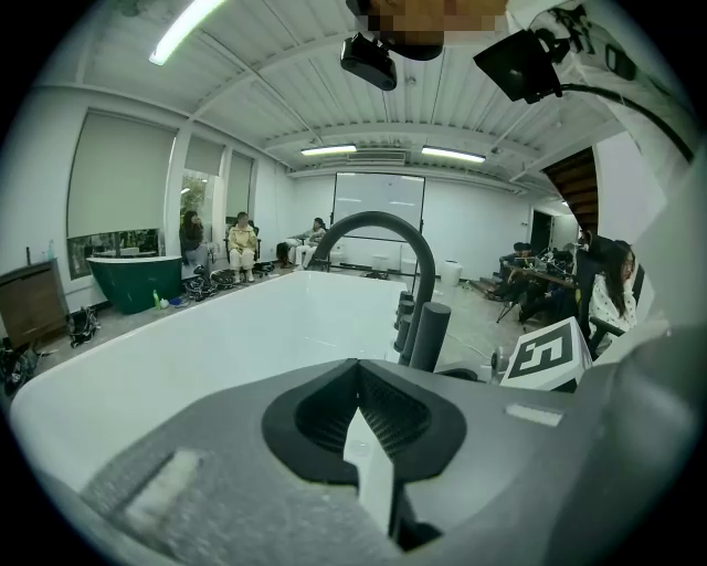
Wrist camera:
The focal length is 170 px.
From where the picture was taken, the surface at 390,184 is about 1.9 metres away.
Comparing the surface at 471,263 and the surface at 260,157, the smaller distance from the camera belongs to the surface at 260,157.
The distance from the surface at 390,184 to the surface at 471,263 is 3.0 metres.
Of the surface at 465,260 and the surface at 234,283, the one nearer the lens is the surface at 234,283.
